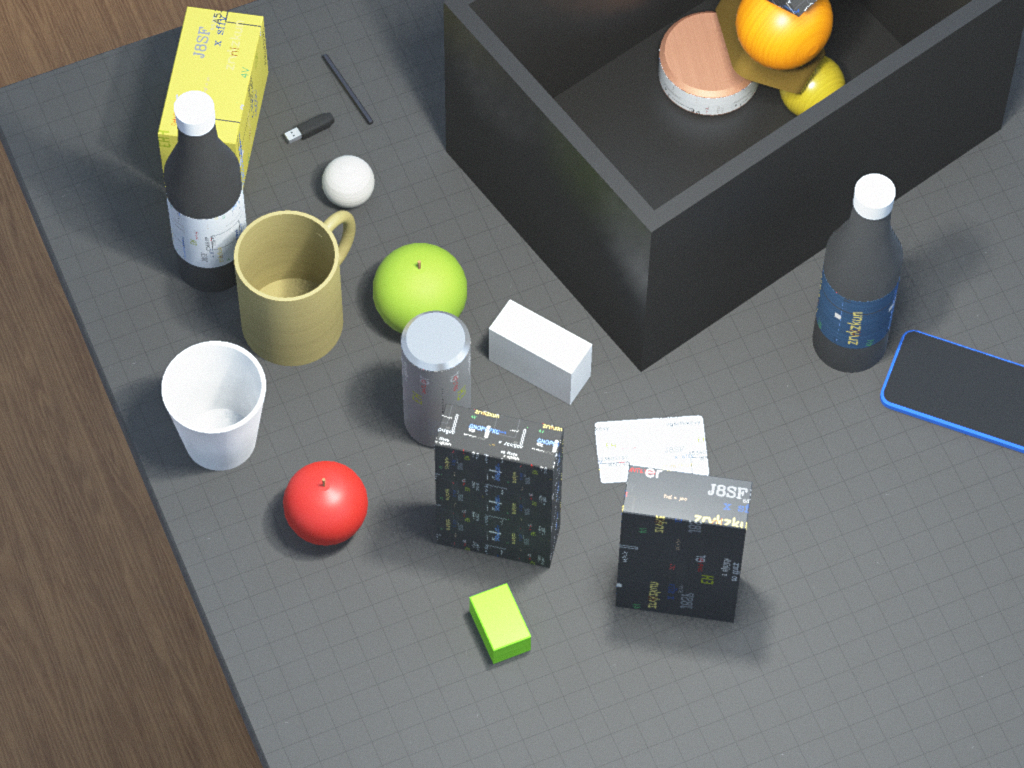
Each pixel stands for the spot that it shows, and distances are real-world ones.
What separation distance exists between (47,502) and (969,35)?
118.6 centimetres

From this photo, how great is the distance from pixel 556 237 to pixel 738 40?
0.732 feet

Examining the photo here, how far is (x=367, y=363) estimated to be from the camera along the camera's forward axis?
121.70 inches

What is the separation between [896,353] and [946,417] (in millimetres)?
69

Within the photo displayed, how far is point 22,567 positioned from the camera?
12.293ft

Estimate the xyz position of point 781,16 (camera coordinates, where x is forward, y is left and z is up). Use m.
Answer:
(3.022, -0.211, 0.288)

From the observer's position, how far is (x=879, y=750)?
9.629 ft

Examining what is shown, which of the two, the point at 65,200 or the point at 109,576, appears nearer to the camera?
the point at 65,200

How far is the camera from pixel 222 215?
3023 mm

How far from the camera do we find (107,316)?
10.204ft

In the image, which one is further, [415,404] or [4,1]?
[4,1]

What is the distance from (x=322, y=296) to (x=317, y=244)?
0.211 ft

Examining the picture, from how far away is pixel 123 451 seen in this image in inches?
149.91

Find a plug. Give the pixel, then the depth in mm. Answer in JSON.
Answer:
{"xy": [310, 127], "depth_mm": 3183}

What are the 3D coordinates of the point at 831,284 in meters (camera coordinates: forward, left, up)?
(2.991, -0.248, 0.077)

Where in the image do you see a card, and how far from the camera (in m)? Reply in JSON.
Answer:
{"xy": [651, 446], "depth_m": 3.056}

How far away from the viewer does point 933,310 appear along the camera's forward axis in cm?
311.8

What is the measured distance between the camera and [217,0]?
406.2 centimetres
